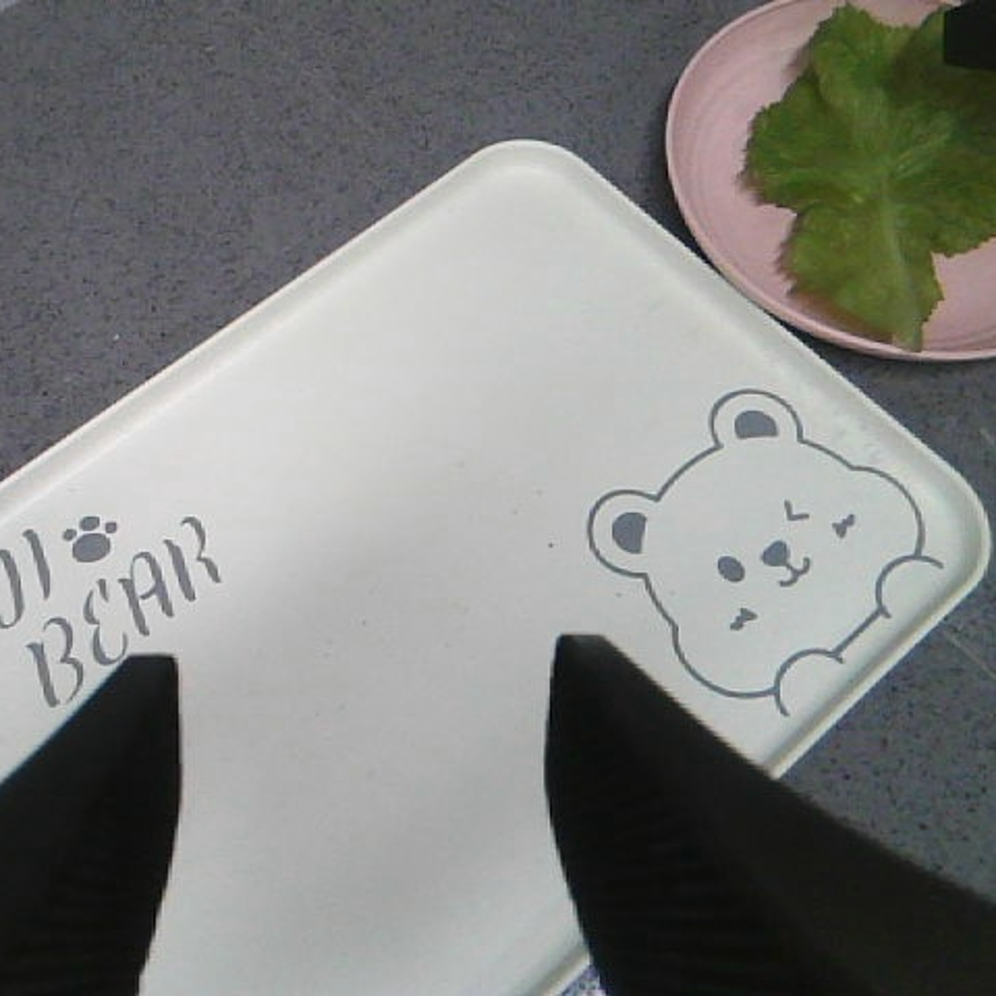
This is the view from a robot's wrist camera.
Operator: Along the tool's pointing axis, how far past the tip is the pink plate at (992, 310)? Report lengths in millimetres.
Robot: 316mm
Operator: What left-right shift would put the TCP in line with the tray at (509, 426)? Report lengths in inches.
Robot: 2.6in right
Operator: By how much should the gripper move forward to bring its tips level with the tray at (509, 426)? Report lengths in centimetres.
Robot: 29.0cm
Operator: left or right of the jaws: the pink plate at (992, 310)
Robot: right
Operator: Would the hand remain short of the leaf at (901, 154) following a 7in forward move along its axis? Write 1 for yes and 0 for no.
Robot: 1
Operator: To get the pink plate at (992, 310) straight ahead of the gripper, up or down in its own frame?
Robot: down
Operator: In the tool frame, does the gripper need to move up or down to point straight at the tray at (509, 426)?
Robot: down
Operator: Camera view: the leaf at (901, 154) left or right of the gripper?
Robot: right
